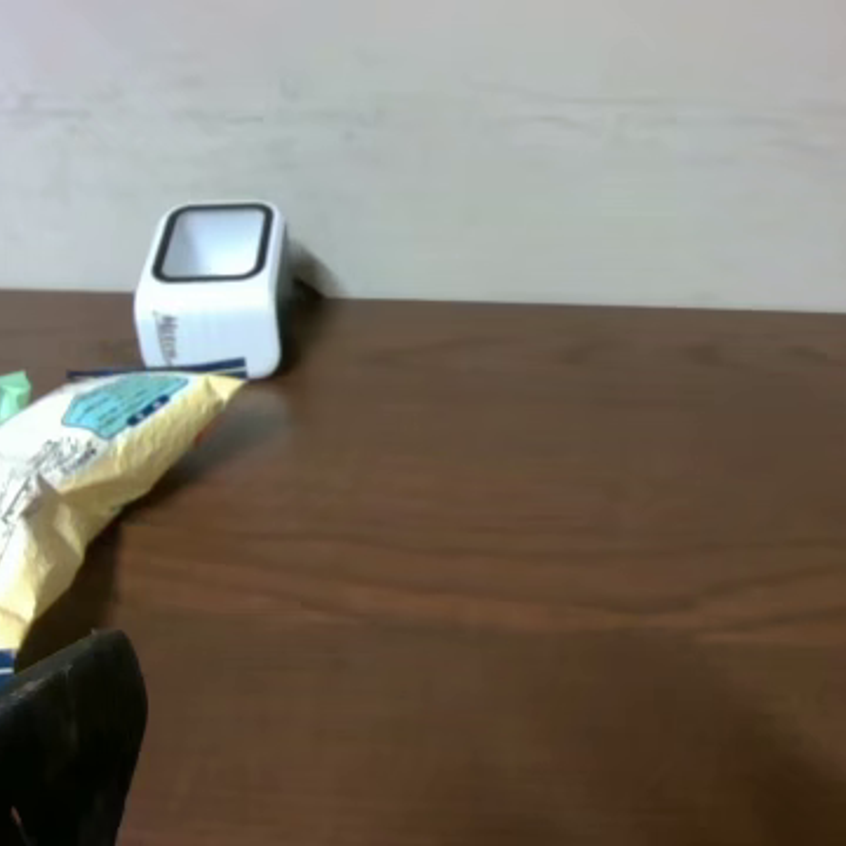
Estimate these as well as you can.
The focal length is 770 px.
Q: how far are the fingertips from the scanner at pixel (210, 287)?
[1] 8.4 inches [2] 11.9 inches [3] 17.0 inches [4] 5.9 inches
[3] 17.0 inches
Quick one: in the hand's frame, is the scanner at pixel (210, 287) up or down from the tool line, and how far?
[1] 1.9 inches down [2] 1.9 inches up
[1] 1.9 inches down
